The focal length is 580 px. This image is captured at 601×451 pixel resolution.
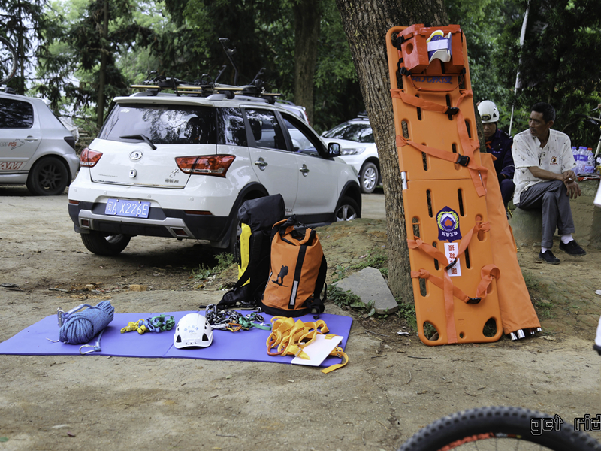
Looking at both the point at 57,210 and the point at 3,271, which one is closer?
the point at 3,271

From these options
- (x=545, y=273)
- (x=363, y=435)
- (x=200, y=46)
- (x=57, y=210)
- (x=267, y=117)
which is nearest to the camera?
(x=363, y=435)

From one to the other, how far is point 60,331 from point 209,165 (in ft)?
7.63

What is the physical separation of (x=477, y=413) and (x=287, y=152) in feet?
18.0

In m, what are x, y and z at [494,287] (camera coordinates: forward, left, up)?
(4.35, -1.45, -0.46)

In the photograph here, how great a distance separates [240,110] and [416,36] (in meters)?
2.65

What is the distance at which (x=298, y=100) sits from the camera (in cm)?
1616

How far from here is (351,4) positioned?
4.64m

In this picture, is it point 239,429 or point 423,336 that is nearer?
point 239,429

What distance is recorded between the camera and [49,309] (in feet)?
16.1

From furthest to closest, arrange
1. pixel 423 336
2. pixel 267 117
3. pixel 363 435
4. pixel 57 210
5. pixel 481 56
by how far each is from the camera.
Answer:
pixel 481 56, pixel 57 210, pixel 267 117, pixel 423 336, pixel 363 435

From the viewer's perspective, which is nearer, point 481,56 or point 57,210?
point 57,210

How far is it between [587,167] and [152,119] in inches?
215

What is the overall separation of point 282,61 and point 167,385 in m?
19.5

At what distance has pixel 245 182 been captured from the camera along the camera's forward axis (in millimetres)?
6045

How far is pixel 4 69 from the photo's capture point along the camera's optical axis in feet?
51.1

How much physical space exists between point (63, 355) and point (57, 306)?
1328 mm

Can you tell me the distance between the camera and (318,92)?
75.4 ft

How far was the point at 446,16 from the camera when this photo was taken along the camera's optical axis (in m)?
4.72

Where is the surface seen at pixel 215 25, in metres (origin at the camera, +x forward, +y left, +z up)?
(18.54, 2.72, 6.39)

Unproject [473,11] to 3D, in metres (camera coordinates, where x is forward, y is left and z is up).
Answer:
(19.49, -5.80, 7.16)

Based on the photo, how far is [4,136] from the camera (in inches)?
429

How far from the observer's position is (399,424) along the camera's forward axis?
297 cm
